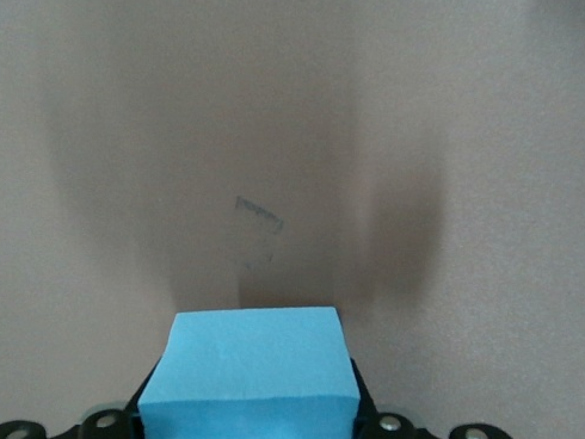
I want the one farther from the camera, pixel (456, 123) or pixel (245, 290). pixel (245, 290)
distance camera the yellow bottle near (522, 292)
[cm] not in view
